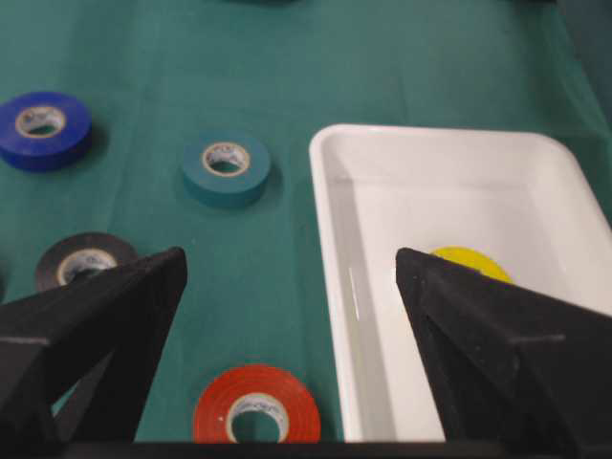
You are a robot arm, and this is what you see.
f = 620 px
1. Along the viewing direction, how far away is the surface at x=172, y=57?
0.568 meters from the camera.
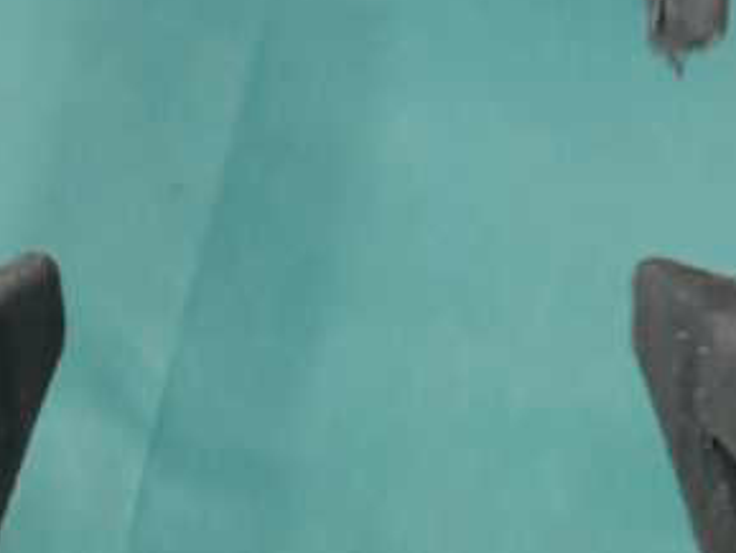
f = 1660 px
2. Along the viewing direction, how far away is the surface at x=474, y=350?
0.368 meters from the camera.
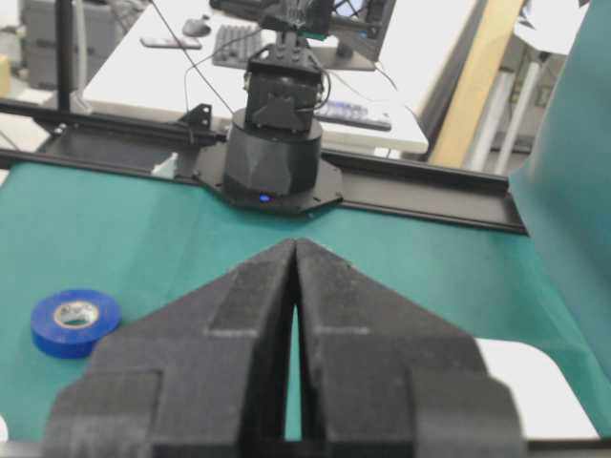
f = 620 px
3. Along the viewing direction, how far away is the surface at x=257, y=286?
0.115 meters from the camera.
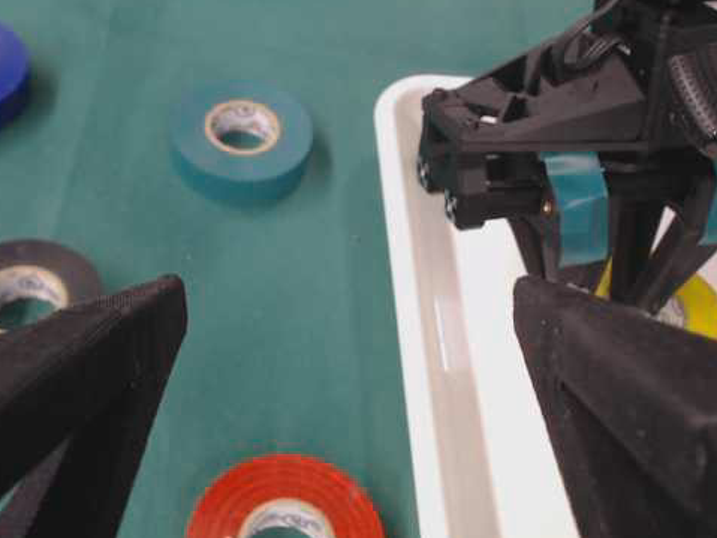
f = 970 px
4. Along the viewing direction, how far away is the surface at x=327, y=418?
0.405 meters from the camera.
